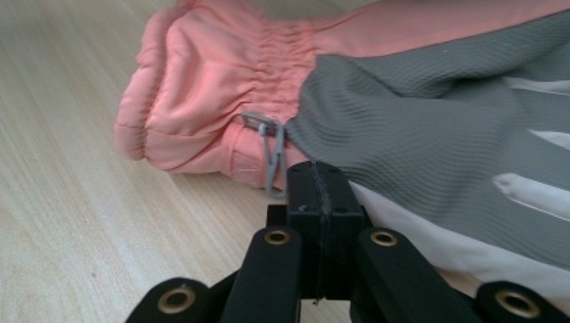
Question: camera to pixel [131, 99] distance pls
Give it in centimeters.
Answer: Around 10.3 centimeters.

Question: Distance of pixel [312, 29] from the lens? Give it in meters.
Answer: Around 0.161 meters.

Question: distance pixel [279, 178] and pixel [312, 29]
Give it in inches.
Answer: Around 3.6 inches.

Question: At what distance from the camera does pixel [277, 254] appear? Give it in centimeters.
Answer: Around 6.3 centimeters.

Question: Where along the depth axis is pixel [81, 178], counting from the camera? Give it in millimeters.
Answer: Around 144 millimeters.

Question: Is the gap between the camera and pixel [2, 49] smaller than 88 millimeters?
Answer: No.

